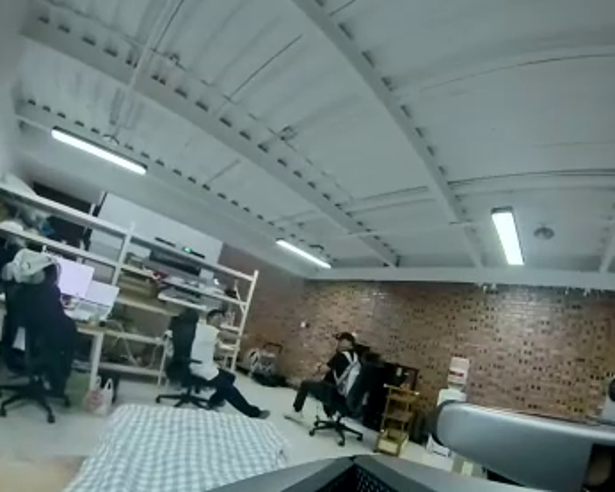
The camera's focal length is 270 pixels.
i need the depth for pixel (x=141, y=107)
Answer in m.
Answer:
2.565 m.
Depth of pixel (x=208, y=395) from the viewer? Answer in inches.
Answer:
120.6 in.
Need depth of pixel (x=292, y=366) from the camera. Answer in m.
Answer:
5.151 m.
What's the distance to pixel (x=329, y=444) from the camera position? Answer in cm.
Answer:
229.6 cm.
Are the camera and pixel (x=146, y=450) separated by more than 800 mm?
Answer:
No.
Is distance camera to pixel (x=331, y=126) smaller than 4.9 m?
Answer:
Yes.
